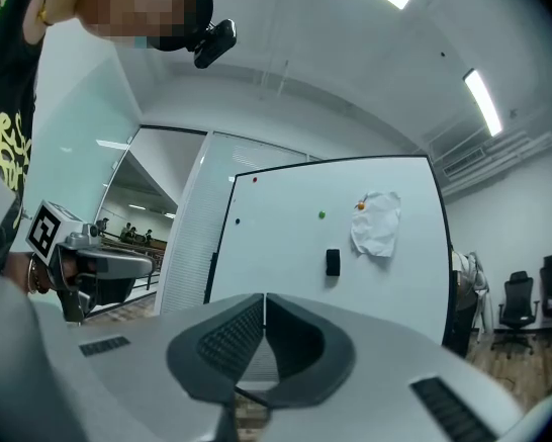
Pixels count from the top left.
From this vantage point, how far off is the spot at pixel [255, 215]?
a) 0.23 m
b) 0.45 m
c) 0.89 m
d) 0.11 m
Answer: c
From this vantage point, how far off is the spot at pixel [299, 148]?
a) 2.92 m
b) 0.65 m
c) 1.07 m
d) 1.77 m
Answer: d
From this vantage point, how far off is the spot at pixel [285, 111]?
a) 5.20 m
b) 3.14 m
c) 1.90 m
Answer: c
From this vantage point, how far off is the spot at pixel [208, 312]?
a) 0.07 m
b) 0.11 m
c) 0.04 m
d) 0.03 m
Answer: a
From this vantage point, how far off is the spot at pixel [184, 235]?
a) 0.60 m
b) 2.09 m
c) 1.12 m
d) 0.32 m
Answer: c
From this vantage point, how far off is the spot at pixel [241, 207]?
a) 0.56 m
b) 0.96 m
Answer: b
